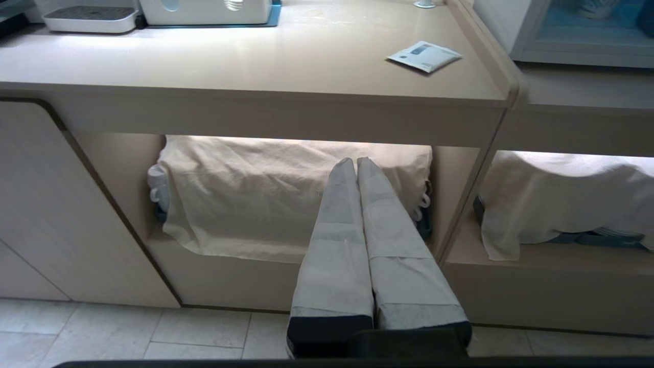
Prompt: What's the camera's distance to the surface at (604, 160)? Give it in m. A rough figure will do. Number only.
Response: 0.81

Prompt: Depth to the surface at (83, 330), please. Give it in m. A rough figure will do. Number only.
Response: 1.17

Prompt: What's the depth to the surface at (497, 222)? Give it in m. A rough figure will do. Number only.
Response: 0.92

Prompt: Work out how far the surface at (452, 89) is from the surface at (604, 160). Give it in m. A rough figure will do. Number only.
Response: 0.54

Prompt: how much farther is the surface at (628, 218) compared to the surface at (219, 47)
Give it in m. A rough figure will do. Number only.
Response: 0.17

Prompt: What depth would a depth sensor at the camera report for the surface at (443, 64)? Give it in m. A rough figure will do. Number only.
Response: 0.62

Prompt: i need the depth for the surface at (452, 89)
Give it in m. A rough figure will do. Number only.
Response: 0.56

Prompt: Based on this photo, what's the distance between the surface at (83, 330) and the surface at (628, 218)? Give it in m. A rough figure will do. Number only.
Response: 1.72

